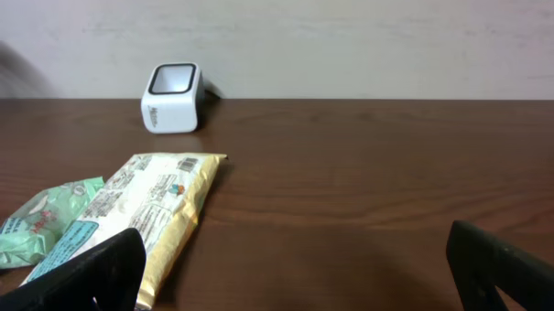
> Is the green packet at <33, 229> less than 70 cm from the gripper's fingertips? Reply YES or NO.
YES
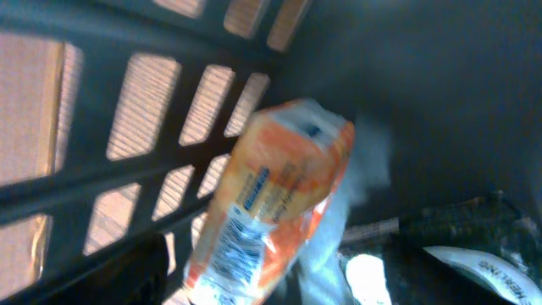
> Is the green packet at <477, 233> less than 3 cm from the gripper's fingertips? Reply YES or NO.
NO
